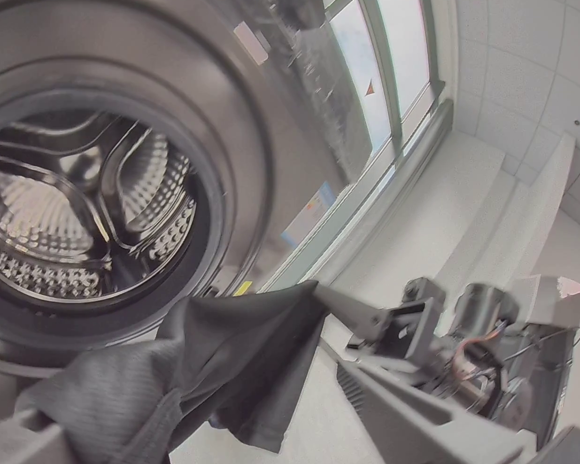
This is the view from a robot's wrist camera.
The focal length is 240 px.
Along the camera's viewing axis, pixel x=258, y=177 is 29.3 cm out.
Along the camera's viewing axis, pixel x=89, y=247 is 43.8 cm out.
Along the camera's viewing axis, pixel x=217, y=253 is 31.2 cm out.
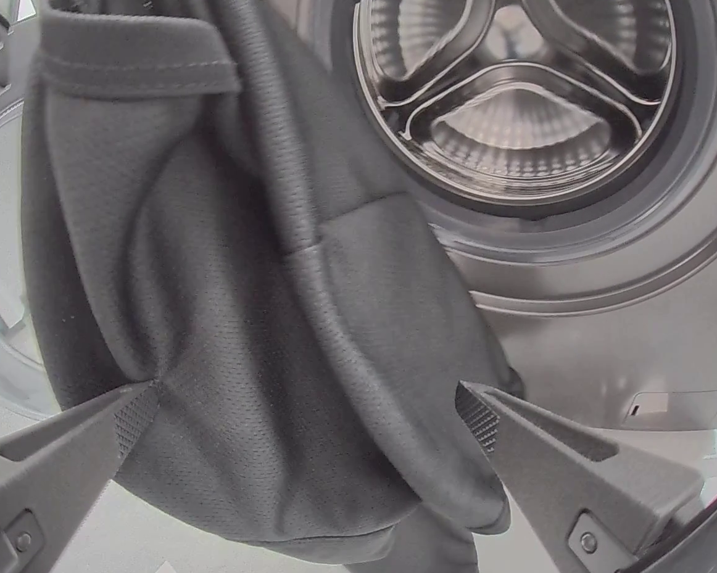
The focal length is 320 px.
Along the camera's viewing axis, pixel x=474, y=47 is 38.2 cm out.
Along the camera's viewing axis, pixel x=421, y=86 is 47.3 cm out.
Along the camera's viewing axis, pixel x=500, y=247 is 28.9 cm out.
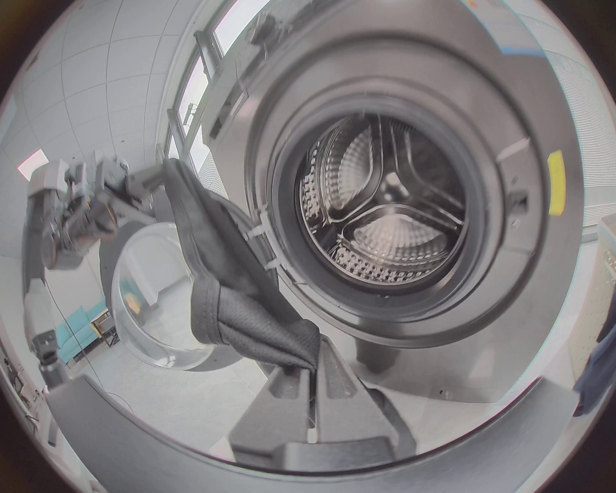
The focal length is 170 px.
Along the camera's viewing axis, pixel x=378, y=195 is 44.1 cm out.
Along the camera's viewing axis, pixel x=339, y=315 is 34.1 cm out.
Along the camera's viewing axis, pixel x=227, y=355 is 33.1 cm out.
